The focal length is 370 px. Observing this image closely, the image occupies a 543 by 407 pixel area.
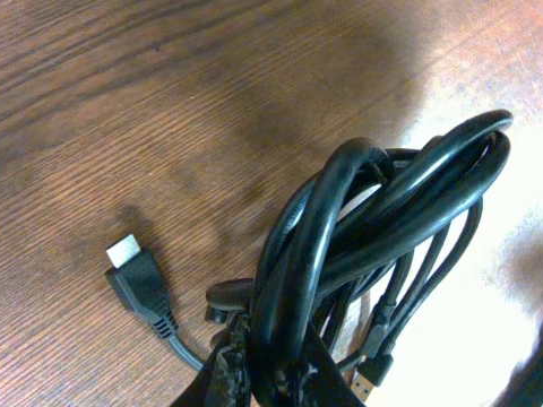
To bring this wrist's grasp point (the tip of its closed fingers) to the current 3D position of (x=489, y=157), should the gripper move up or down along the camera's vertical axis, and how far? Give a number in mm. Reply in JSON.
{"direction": "up", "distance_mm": 46}

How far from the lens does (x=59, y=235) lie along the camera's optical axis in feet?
0.532

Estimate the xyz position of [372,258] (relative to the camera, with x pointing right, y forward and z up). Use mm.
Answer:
(27, 97, -15)

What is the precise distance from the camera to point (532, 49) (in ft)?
0.920

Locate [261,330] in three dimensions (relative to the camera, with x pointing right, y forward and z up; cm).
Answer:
(-0.2, 7.8, -2.7)

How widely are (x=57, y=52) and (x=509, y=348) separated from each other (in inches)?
13.80

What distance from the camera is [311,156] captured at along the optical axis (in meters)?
0.208

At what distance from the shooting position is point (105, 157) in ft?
0.552

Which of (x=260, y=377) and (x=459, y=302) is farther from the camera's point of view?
(x=459, y=302)

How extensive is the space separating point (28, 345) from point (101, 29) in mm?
142

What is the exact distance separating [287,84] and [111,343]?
0.158 meters

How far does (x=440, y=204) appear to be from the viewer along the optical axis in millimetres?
95

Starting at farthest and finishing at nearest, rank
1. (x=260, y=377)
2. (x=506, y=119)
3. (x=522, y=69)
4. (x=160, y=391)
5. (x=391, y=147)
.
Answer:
(x=522, y=69), (x=391, y=147), (x=160, y=391), (x=506, y=119), (x=260, y=377)

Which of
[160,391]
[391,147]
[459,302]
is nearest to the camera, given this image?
[160,391]

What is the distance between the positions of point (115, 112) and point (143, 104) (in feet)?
0.042

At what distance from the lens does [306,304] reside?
3.02 inches

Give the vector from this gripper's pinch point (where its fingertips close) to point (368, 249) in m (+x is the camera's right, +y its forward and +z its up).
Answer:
(0.025, 0.002, 0.022)

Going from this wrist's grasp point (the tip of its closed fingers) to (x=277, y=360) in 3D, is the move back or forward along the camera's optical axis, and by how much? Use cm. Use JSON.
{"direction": "back", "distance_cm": 2.0}

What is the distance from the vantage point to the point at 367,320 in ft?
0.738

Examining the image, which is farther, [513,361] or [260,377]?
[513,361]

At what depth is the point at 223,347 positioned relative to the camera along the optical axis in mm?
74

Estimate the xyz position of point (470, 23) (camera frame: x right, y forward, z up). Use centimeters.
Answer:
(14.0, 25.4, 12.7)

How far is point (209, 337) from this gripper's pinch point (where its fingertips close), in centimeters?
10.5

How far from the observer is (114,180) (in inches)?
6.69

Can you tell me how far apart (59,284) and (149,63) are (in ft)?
0.356

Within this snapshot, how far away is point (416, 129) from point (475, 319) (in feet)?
0.478

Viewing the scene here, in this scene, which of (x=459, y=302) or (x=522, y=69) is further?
(x=522, y=69)
